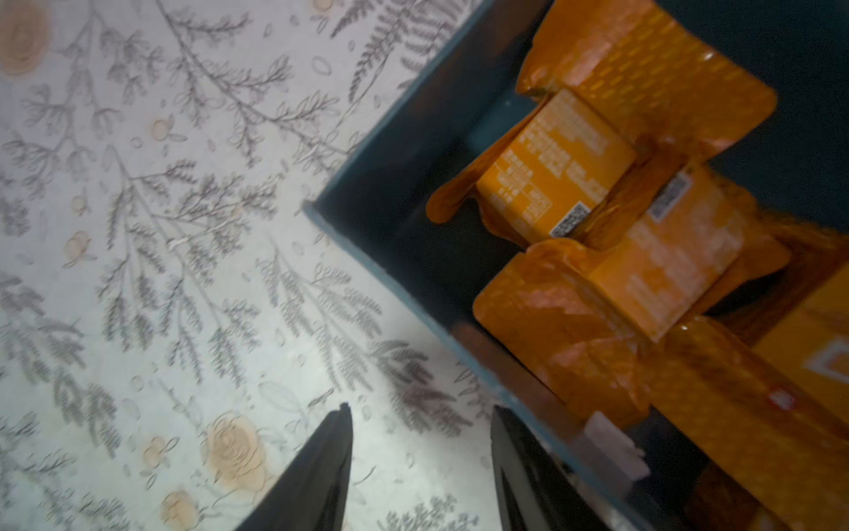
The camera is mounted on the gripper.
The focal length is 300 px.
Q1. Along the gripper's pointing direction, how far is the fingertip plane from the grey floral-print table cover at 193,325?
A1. 4.6 centimetres

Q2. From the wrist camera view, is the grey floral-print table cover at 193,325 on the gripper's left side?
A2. yes

